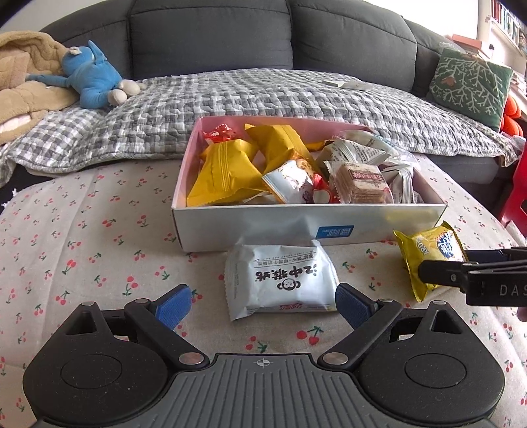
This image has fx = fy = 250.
If the camera were pointing due south, would the blue plush toy be east or west of the white snack packet @ (x=279, y=280)? east
One person says the blue plush toy is left of the white snack packet @ (x=279, y=280) in the camera view; another says right. Which word did the mistaken person use: left or right? right
Treating the image as a 2D array with row 0 at the bottom, is the blue plush toy in a lower-numbered row than the white snack packet @ (x=279, y=280)? no
If paint floods the photo upward from the bottom, does the white snack packet @ (x=279, y=280) stay clear of it longer than the blue plush toy? no
